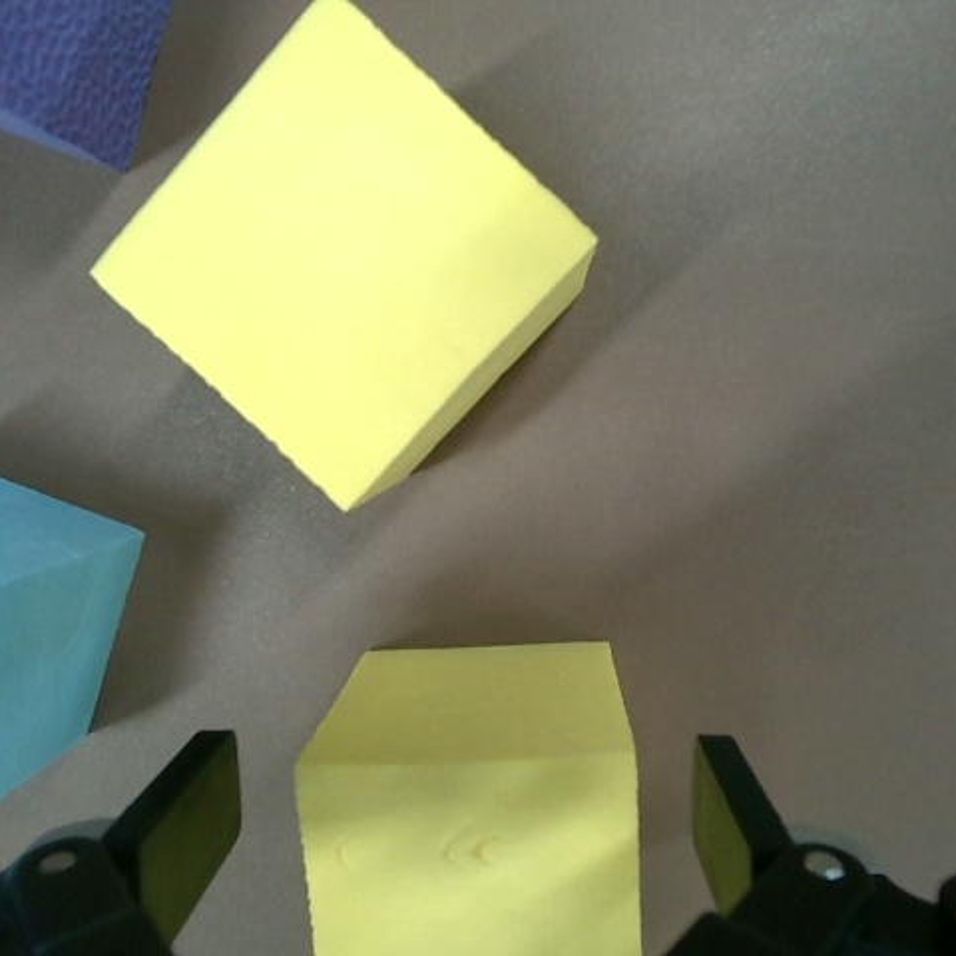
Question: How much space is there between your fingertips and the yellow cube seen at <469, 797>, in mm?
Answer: 30

